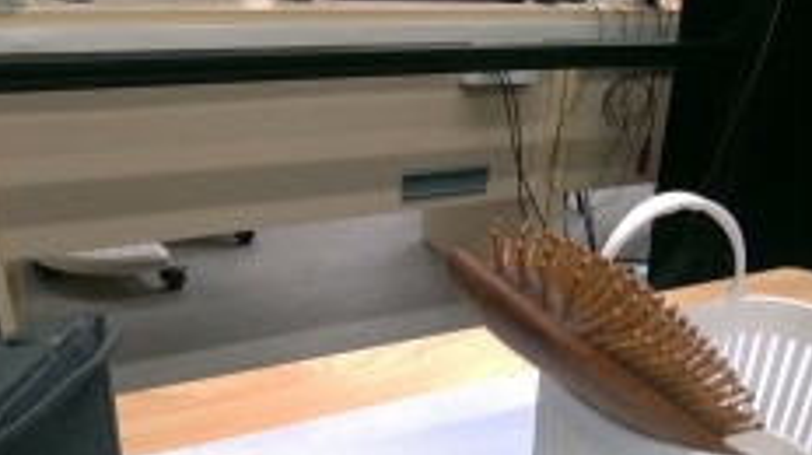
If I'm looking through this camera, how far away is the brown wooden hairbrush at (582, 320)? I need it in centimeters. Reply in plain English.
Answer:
From where the picture was taken, the brown wooden hairbrush at (582, 320) is about 23.9 cm away.
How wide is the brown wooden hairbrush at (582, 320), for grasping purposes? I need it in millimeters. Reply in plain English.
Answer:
In reality, the brown wooden hairbrush at (582, 320) is 44 mm wide.
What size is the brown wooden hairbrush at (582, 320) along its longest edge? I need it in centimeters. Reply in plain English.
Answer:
The physical length of the brown wooden hairbrush at (582, 320) comes to roughly 11.0 cm.
